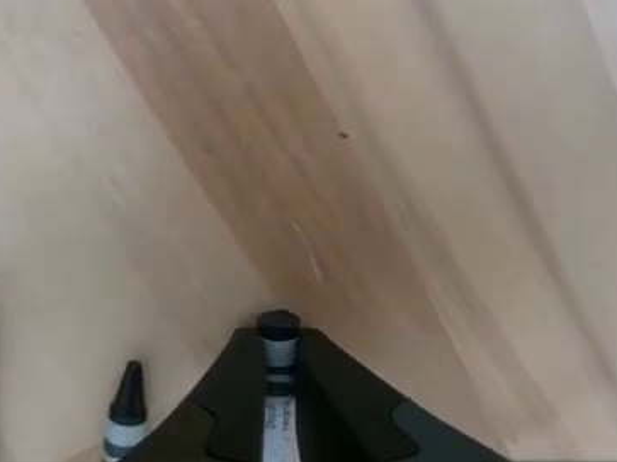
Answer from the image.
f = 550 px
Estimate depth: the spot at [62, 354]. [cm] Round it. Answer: around 10 cm
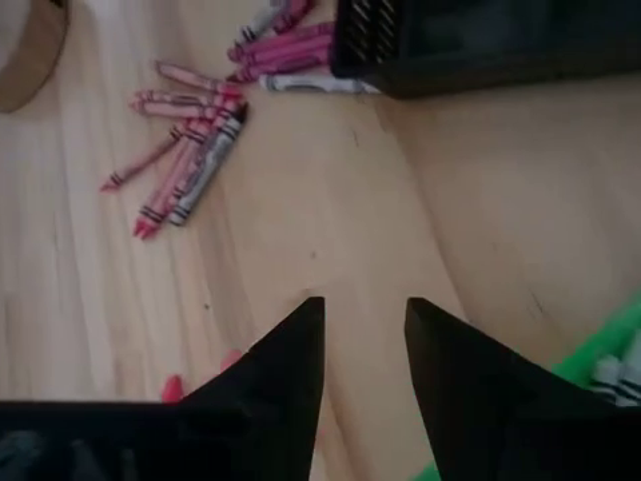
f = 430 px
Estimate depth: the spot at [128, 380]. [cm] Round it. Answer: around 29 cm
